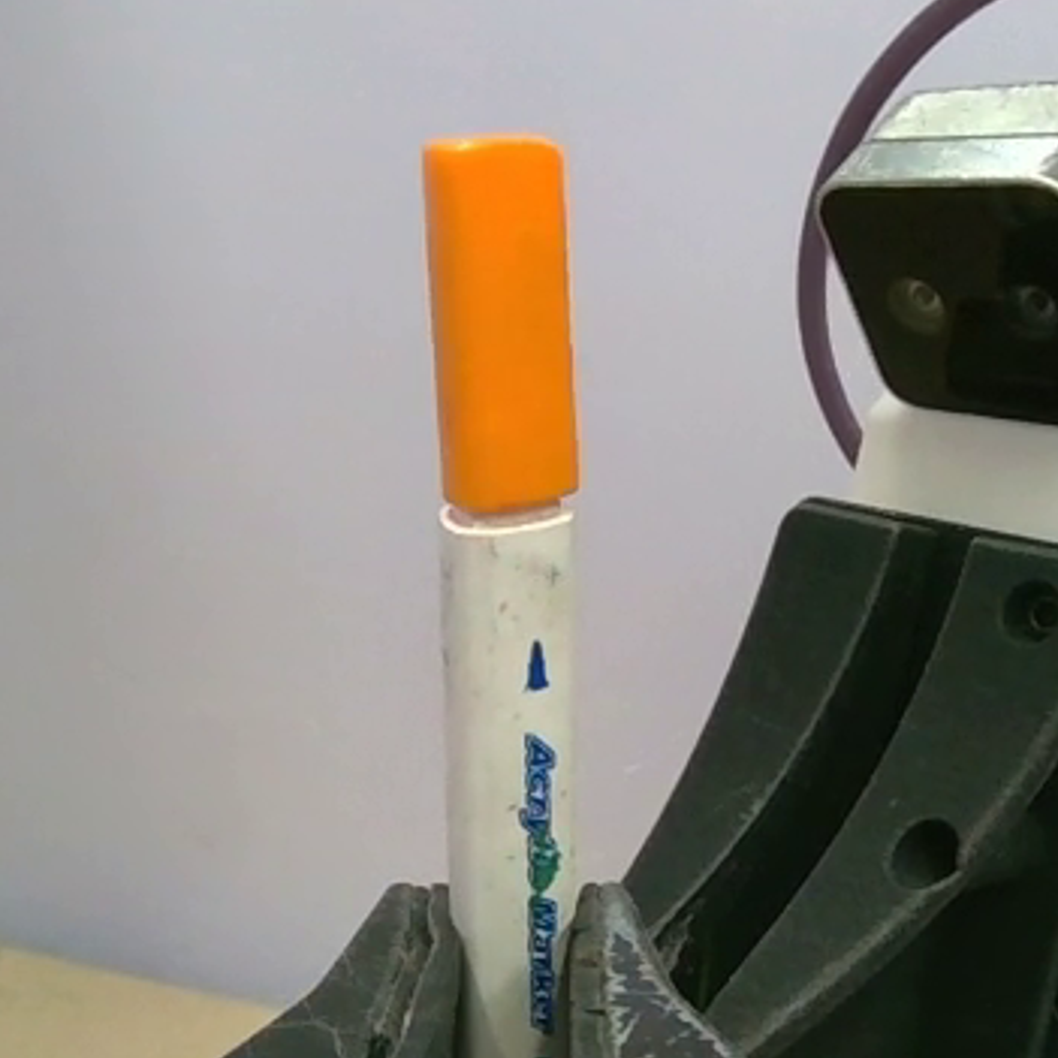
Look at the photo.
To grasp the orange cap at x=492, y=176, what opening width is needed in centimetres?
1.2

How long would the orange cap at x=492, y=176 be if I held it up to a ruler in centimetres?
3.0

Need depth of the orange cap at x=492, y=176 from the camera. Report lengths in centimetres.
10.6

